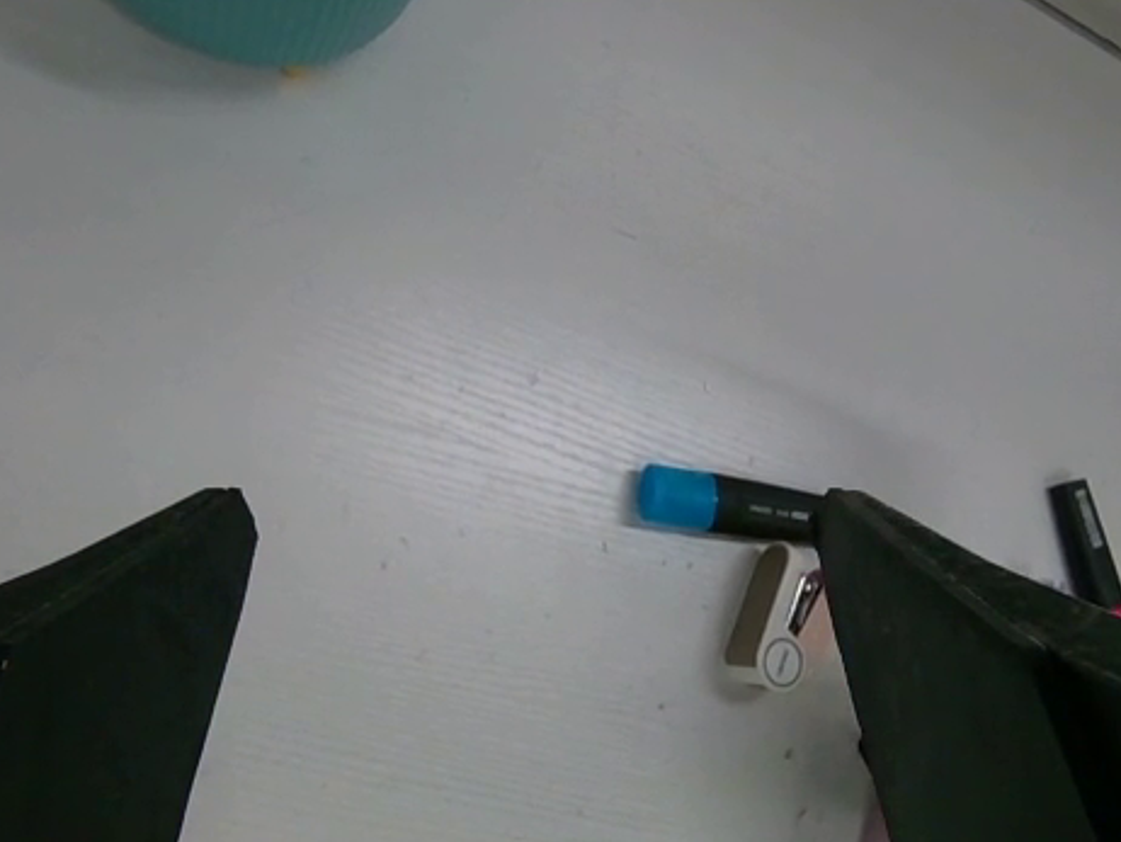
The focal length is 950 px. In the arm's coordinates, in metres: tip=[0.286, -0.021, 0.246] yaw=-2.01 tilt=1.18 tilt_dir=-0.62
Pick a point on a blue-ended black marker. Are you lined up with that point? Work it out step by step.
Blue-ended black marker: pixel (678, 498)
Where the gripper would land if it went straight down: (303, 590)
Gap right in the image ≈ 0.156 m
Gap up in the image ≈ 0.042 m
Image right, in the arm's axes = (cos(yaw), sin(yaw)) = (cos(-2.01), sin(-2.01)) = (-0.425, -0.905)
Image up, in the arm's axes = (-sin(yaw), cos(yaw)) = (0.905, -0.425)
Move = gap right · image right + gap up · image up = 0.156 · (-0.425, -0.905) + 0.042 · (0.905, -0.425) = (-0.028, -0.159) m
Target = tip + move = (0.286, -0.021) + (-0.028, -0.159) = (0.258, -0.180) m
Distance to move = √((-0.028)² + (-0.159)²) = 0.161 m
Lined up (within 0.02 m)? 0.161 ≥ 0.02, so no
